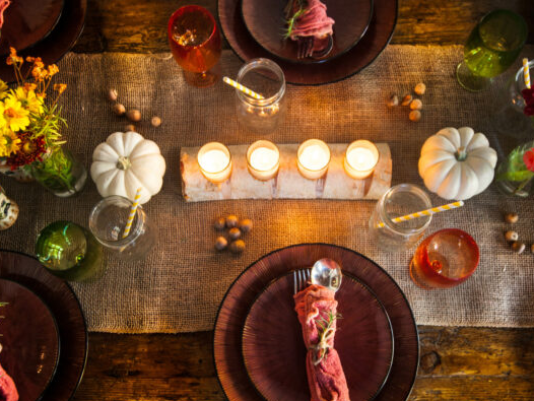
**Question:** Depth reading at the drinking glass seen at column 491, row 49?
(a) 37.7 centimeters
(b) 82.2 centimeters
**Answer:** b

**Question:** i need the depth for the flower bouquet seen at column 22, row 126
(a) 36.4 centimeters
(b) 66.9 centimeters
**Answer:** b

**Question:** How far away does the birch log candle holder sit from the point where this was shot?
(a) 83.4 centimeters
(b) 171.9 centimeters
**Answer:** a

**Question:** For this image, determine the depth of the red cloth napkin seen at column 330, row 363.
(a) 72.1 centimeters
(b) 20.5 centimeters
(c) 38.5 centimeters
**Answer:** a

